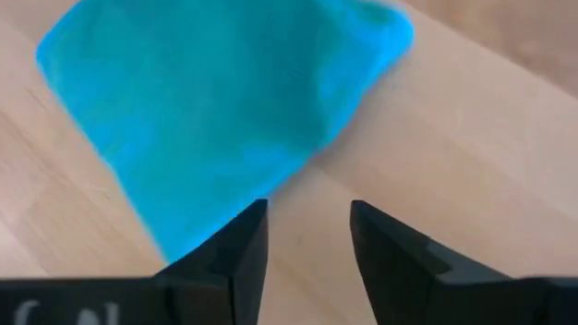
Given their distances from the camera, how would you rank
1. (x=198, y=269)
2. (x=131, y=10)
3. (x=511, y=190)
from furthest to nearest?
(x=131, y=10)
(x=511, y=190)
(x=198, y=269)

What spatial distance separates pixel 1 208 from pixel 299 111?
19.8 cm

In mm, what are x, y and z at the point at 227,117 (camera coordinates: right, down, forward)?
(-31, -23, 151)

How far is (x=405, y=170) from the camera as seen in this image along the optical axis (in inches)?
5.66

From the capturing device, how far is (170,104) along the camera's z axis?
15.9cm

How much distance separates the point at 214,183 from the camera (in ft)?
0.484

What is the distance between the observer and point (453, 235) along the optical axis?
0.136 meters

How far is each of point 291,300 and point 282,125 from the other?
8.5 cm

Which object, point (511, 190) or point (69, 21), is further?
point (69, 21)

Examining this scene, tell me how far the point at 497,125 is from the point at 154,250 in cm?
18.5

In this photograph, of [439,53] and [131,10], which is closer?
[439,53]

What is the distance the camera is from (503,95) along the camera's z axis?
0.462 ft

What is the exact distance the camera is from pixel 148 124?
0.529 feet

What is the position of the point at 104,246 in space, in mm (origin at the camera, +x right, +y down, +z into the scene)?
(-105, 48, 167)

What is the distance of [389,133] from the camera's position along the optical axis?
14.8 cm

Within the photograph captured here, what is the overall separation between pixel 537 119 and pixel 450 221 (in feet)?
0.203

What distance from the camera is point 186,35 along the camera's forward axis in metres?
0.162

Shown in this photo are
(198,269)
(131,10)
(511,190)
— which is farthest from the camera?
(131,10)

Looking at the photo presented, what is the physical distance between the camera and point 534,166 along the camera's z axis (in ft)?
0.439

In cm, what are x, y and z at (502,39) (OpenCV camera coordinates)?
(10.5, -6.0, 14.5)

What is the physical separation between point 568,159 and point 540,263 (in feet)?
0.157

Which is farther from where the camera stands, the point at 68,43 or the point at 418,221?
the point at 68,43

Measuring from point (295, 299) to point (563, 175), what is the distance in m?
0.134
